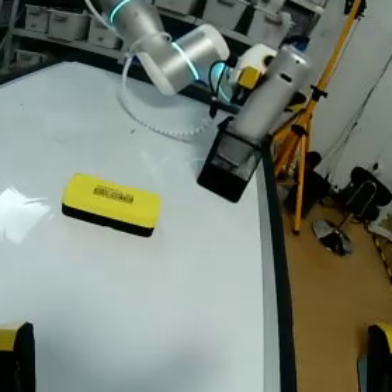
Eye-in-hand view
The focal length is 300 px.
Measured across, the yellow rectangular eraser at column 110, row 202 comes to 4.8 centimetres.
